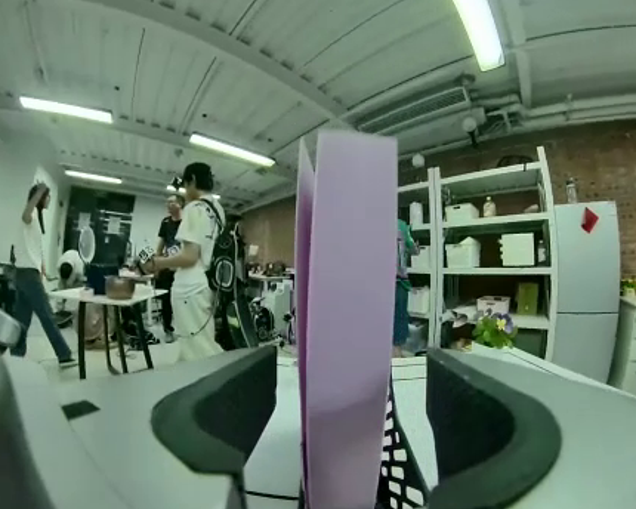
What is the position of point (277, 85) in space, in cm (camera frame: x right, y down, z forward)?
(-45.4, -171.5, 192.1)

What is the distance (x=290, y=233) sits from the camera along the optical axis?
16.441ft

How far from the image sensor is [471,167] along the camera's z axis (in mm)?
2301

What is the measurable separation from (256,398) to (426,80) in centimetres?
263.3

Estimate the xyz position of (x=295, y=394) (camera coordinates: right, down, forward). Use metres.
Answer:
(-0.055, 0.306, 0.452)

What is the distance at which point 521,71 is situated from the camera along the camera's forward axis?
44.88 inches

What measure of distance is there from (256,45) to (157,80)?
132.2 cm

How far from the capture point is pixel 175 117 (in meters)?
2.641

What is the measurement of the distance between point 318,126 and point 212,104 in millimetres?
1499

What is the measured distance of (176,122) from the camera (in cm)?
274.3

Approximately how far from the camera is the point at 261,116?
2.737 meters

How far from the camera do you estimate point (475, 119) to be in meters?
1.776

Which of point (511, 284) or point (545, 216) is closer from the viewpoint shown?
point (545, 216)

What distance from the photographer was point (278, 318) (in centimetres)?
347.0

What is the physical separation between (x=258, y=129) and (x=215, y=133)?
737 millimetres

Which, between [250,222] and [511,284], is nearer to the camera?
[511,284]

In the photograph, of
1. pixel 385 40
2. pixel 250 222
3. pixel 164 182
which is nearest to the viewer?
pixel 385 40

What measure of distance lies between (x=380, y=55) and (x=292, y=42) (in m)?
0.853

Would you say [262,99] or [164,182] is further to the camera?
[164,182]

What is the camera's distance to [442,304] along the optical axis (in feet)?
6.374

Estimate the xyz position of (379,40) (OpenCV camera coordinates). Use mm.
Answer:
(504, -1913, 1445)

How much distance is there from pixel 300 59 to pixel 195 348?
8.633 feet

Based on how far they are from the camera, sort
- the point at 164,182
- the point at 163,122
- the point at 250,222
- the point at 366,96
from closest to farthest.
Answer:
the point at 366,96 → the point at 163,122 → the point at 164,182 → the point at 250,222
